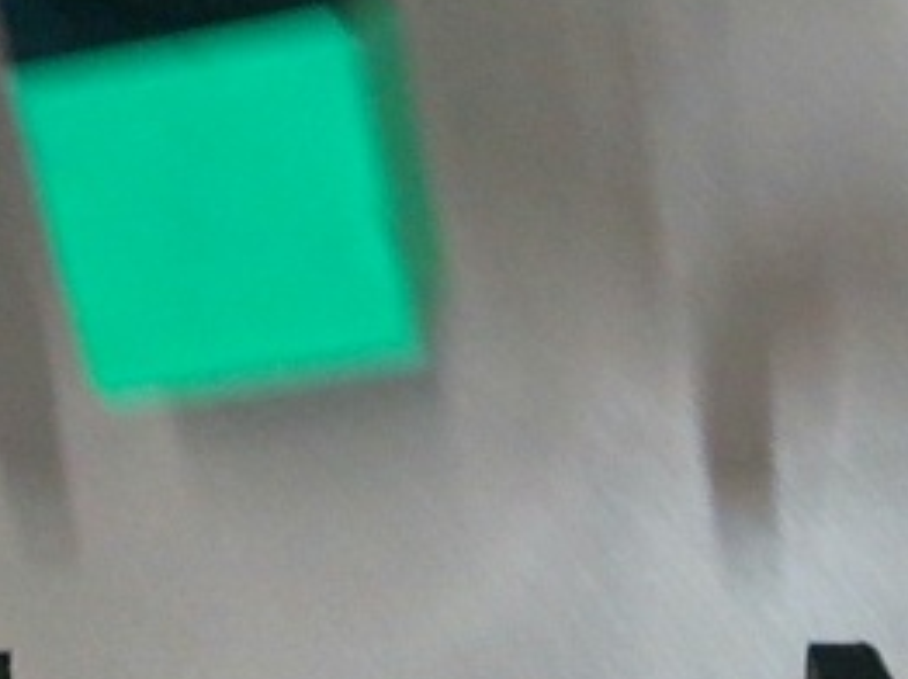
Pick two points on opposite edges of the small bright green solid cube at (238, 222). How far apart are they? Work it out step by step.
Physical size ≈ 3.7 cm
Edge pixels: (200, 32), (272, 385)
Apparent size = √((272 - 200)² + (385 - 32)²) = 360 px
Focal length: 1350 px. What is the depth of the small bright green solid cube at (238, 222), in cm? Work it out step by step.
Depth = focal length × physical size / apparent size = 1350 × 3.7 / 360 = 13.9 cm
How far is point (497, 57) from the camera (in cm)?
17.1
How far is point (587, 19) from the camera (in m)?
0.170
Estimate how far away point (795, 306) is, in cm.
17.5
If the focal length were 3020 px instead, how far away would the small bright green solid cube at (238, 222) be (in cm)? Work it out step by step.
Depth = focal length × physical size / apparent size = 3020 × 3.7 / 360 = 31.0 cm
